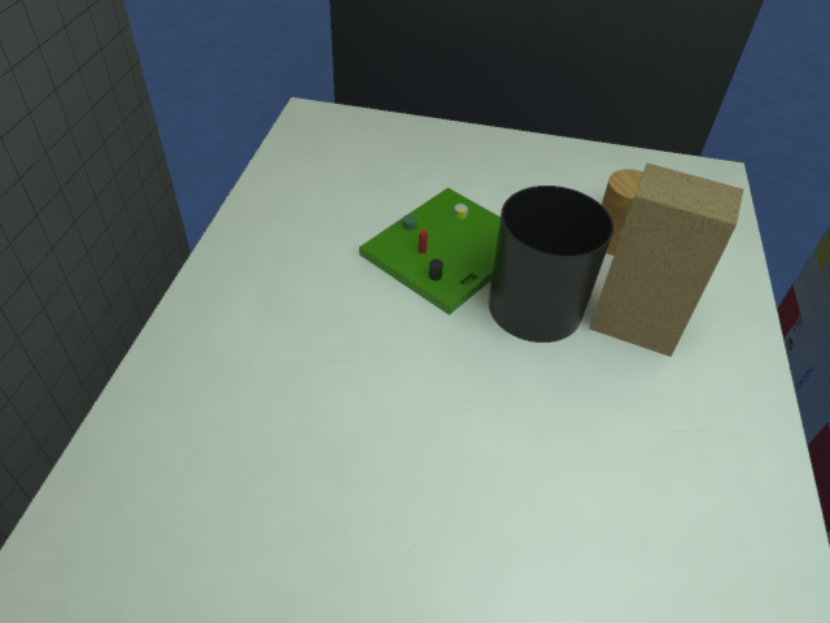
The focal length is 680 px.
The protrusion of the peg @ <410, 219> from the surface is 10mm.
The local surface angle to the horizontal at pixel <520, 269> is 89 deg.
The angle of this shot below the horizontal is 47 deg.
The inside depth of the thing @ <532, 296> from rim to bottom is 113mm.
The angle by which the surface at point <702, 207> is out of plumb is 89 deg.
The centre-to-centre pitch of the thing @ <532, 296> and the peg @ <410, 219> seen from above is 173mm.
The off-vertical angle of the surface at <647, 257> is 0 deg.
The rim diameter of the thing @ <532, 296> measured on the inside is 100mm.
